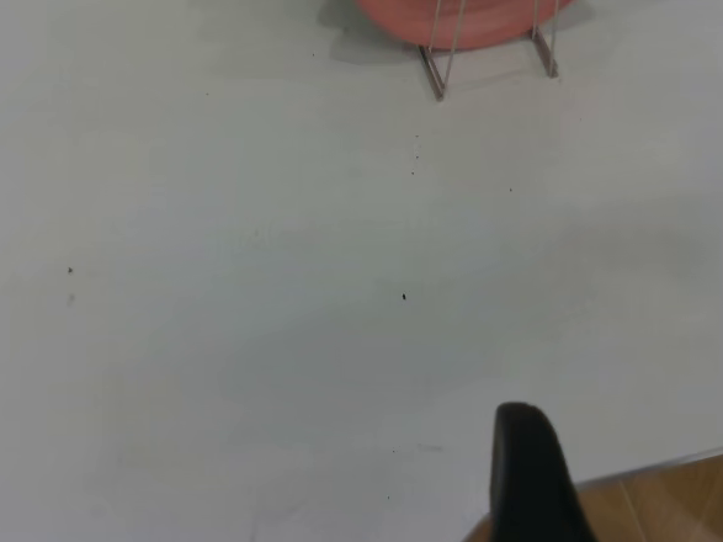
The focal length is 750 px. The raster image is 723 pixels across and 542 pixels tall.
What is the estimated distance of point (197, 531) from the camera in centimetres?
41.5

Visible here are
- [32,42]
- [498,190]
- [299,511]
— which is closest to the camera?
[299,511]

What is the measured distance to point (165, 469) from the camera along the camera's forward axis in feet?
1.416

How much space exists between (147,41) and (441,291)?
0.305 meters

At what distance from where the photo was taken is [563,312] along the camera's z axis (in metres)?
0.463

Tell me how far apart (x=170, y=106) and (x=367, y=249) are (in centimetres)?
18.8

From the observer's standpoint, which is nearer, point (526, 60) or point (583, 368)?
point (583, 368)

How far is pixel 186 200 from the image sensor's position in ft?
1.695

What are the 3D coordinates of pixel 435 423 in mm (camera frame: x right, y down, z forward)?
(43, 88, 436)

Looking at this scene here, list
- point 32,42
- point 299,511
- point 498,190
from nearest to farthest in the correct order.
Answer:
1. point 299,511
2. point 498,190
3. point 32,42

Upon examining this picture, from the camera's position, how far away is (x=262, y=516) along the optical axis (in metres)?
0.417

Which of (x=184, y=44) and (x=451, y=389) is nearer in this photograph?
(x=451, y=389)

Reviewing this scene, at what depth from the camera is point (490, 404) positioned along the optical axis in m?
0.439

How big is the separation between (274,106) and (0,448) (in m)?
0.287

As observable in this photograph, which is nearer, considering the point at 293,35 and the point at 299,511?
the point at 299,511

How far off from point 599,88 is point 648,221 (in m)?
0.113

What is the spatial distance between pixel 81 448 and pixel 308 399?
0.436 feet

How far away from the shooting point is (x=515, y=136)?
52.8 cm

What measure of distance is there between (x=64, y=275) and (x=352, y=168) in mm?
202

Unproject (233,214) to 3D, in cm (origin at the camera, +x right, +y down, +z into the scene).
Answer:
(-8.6, -3.8, 51.0)

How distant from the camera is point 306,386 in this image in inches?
17.73

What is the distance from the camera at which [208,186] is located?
52.1 centimetres

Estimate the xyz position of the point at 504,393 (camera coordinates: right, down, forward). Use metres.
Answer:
(0.084, 0.072, 0.442)
